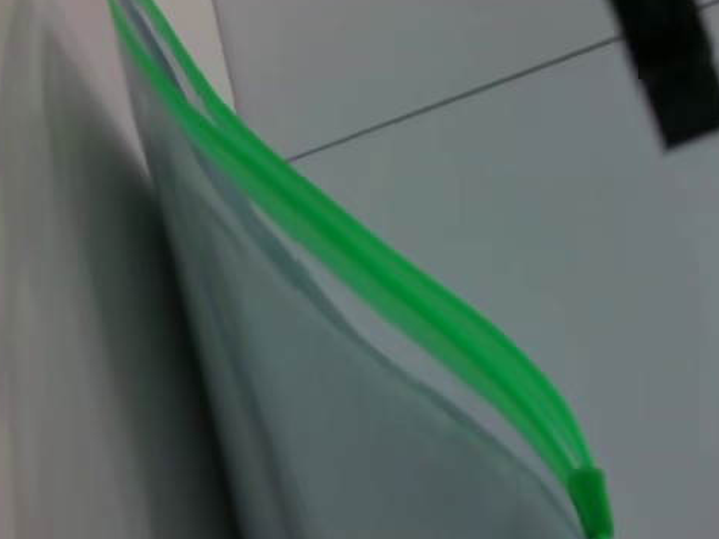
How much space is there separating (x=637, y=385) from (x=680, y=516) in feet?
0.20

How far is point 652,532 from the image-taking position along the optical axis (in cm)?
40.2

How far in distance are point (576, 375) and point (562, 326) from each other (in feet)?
0.09

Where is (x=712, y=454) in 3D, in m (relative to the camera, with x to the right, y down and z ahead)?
(0.158, 0.083, 0.410)

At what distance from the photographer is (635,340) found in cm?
44.3

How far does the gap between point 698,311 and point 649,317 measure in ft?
0.07

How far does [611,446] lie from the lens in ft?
1.39

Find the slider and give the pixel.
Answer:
(588, 498)

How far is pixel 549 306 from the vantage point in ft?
1.51

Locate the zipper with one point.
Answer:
(366, 267)

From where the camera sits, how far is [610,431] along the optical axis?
42.6cm

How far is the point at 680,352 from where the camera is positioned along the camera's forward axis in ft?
1.43

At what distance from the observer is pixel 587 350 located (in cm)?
44.6

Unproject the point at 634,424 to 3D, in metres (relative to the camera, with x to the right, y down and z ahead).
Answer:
(0.127, 0.072, 0.425)

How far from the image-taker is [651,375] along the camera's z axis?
433 millimetres
